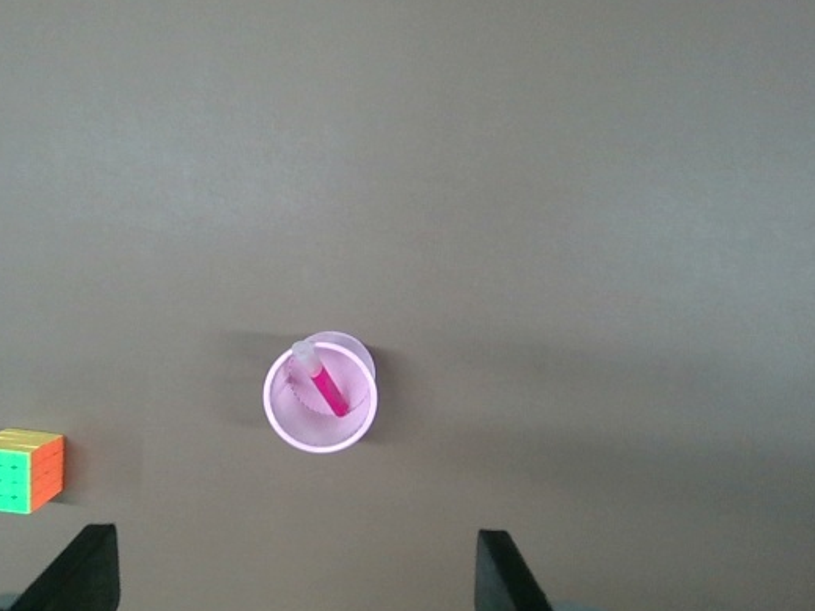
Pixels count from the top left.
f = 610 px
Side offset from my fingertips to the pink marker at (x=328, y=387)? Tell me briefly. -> Approximately 4 mm to the right.
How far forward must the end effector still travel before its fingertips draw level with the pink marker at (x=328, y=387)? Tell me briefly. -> 353 mm forward.
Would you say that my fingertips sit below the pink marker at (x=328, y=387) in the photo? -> Yes.
